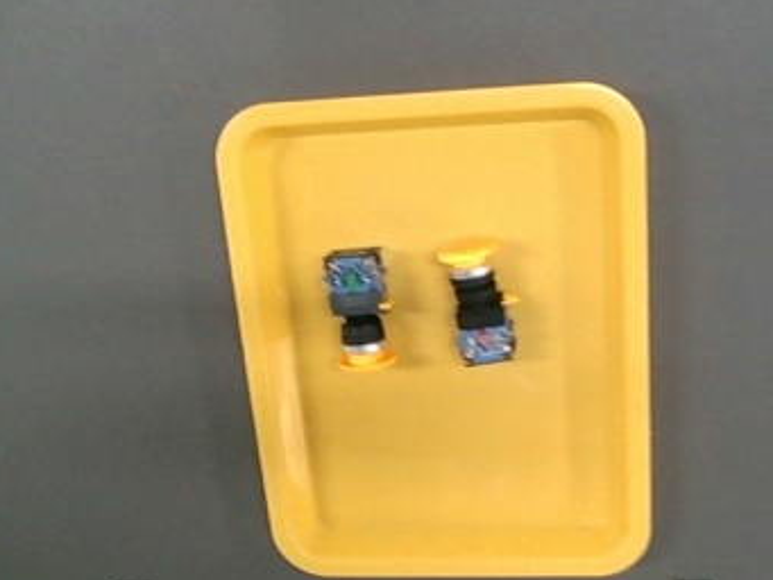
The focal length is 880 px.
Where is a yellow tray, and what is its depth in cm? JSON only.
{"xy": [449, 517], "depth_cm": 64.1}
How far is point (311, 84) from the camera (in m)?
0.57
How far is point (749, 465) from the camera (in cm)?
60.5
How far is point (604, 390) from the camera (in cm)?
60.0
